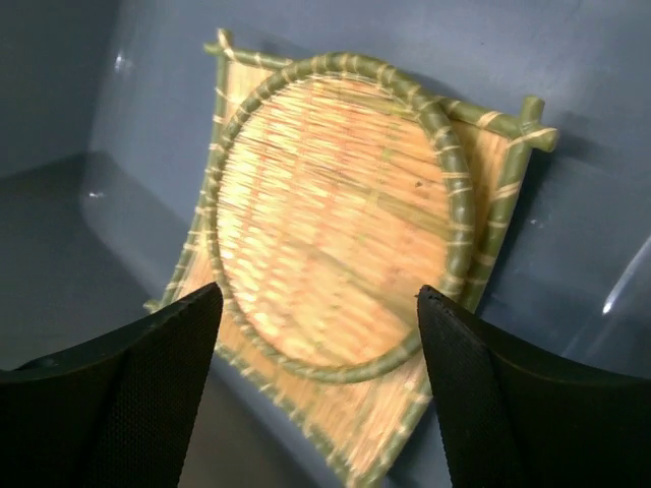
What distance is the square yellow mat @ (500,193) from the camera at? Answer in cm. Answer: Around 17 cm.
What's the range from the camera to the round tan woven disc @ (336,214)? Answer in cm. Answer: Estimated at 23 cm.
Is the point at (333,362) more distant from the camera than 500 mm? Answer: No
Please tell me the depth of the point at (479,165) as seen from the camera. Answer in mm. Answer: It's 175 mm away.
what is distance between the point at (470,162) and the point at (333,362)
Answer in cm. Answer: Roughly 13 cm.
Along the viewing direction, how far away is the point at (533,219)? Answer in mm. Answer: 182 mm, roughly.
